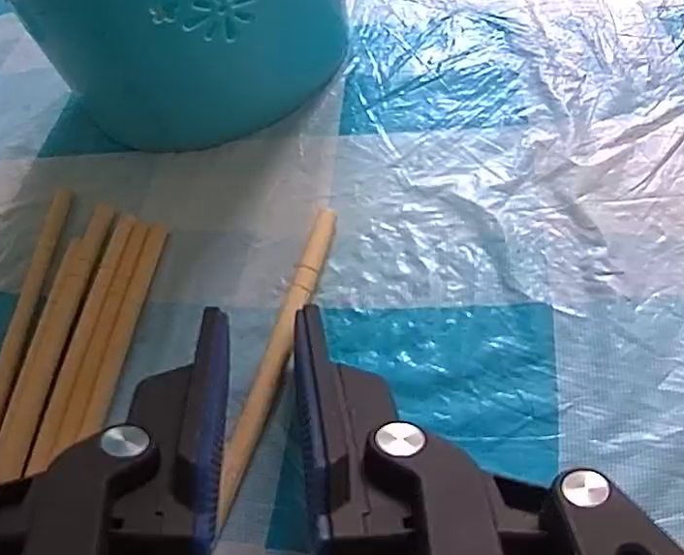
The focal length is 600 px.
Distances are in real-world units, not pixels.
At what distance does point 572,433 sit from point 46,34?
6.42 inches

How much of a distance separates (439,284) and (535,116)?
0.060 meters

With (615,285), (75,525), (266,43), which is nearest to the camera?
(75,525)

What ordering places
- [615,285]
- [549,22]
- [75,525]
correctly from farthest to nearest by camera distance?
[549,22] > [615,285] > [75,525]

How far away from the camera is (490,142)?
0.156 meters

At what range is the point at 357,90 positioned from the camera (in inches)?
7.00

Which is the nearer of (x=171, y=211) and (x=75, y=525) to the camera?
(x=75, y=525)

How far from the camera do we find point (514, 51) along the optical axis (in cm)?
17.4

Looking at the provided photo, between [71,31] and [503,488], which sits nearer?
[503,488]

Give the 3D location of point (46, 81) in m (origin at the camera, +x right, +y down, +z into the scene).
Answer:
(-0.122, -0.079, 0.217)

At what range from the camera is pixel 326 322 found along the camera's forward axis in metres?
0.137

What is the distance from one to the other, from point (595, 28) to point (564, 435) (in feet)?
0.439

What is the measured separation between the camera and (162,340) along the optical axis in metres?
0.140

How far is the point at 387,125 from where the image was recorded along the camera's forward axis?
167 mm

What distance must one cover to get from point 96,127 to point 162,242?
0.068 meters

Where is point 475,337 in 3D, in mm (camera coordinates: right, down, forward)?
(29, 13, 127)

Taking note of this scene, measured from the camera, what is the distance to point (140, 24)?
0.437ft

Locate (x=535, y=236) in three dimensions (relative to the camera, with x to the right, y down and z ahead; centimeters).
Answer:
(4.6, -0.9, 13.7)

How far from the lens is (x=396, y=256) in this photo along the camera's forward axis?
0.142 meters

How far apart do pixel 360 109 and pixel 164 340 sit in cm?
8.8

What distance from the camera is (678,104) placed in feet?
0.489

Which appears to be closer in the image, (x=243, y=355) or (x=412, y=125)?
(x=243, y=355)

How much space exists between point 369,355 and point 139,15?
9.9cm
